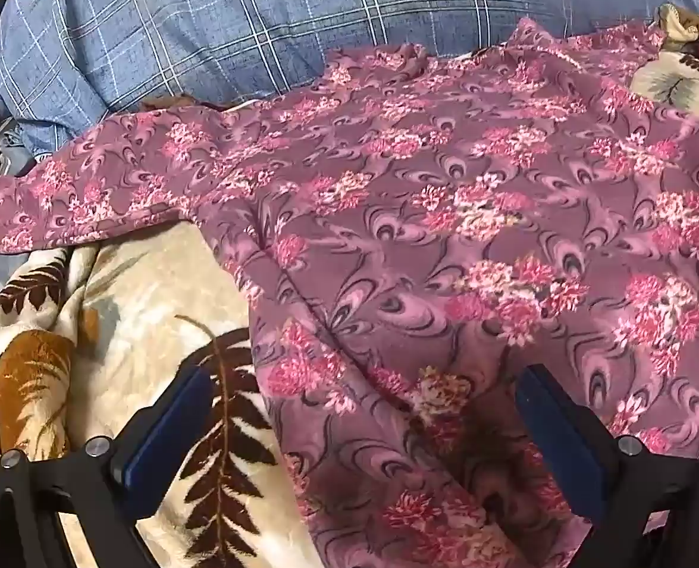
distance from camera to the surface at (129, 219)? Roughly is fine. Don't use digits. Two hundred ninety-seven millimetres.
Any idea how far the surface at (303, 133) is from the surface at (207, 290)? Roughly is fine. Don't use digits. One hundred eighty-one millimetres.
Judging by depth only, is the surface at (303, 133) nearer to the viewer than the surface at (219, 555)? Nope.
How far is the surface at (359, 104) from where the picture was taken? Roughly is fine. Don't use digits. Three hundred fifty millimetres.
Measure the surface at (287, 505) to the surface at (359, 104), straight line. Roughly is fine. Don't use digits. Three hundred fifty-eight millimetres.
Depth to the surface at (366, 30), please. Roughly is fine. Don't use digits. Three hundred eighty millimetres.
